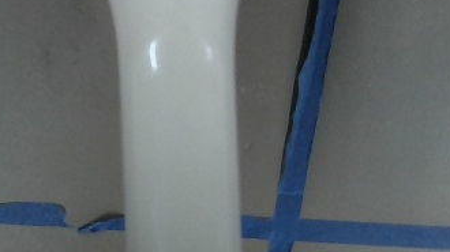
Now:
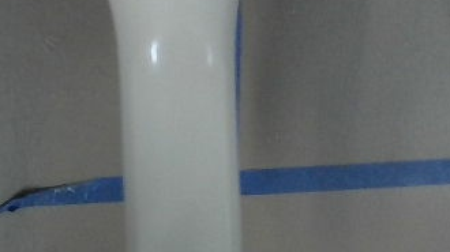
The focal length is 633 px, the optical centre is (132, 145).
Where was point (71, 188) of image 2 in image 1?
hidden
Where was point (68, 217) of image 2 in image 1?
hidden
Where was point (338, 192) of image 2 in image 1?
[385, 248]
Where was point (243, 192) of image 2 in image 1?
[301, 239]
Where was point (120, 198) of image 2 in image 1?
hidden
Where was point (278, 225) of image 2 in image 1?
out of view
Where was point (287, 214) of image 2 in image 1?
out of view
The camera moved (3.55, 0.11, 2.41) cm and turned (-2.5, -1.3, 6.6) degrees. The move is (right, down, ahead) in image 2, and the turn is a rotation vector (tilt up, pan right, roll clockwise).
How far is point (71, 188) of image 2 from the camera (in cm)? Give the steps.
In image 1: hidden, so can't triangulate
Depth by eye ≈ 21.8 cm
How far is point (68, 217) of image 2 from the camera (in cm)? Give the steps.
In image 1: hidden, so can't triangulate
Depth by eye ≈ 22.2 cm
